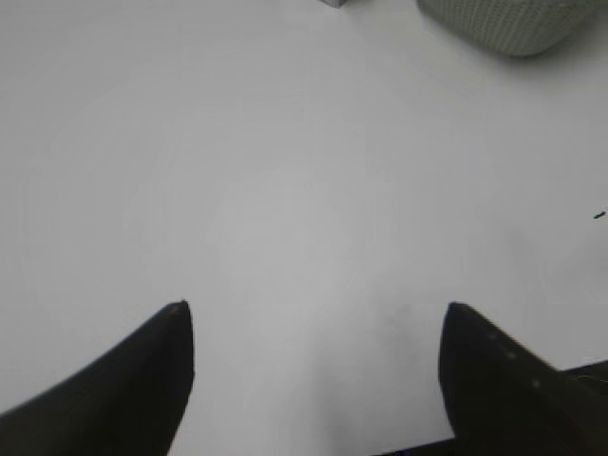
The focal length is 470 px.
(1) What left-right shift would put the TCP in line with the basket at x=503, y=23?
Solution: 14.3 centimeters right
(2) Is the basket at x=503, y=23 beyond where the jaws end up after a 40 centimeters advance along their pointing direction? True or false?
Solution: False
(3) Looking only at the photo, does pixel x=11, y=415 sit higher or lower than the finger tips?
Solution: Lower
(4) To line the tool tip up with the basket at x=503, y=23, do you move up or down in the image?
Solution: Up
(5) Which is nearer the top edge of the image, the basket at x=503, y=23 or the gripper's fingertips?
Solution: The basket at x=503, y=23
